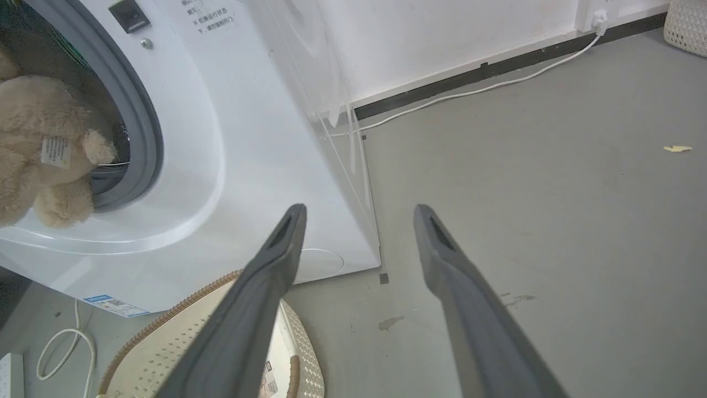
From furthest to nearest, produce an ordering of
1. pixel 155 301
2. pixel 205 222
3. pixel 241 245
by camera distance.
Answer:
pixel 155 301 → pixel 241 245 → pixel 205 222

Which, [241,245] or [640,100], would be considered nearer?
[241,245]

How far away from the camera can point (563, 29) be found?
2.322 feet

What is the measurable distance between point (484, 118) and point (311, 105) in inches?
22.47

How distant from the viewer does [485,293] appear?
7.2 centimetres

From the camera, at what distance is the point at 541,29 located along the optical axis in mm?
701

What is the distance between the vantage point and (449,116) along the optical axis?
75.0 centimetres

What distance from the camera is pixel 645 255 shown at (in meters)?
0.40

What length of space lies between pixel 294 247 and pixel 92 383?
82.7 cm

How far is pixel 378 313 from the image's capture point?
0.48m

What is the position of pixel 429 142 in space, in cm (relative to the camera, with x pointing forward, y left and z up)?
(71.0, -20.9, 13.9)

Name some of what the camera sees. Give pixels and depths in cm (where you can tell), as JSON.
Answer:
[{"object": "washing machine", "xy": [248, 139], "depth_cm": 27.5}, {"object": "basket", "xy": [138, 338], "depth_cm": 40.8}, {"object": "plush laundry", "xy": [33, 144]}, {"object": "woven container", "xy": [687, 22]}, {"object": "power strip", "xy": [8, 376]}, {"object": "white cord", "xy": [497, 83]}]

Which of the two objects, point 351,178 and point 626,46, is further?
point 626,46

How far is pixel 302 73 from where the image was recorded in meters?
0.29

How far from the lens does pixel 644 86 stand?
0.60 m

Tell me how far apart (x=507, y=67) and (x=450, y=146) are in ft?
1.06

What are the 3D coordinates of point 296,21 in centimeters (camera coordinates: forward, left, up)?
(33.4, 6.7, 21.7)

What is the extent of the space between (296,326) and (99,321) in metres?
0.65
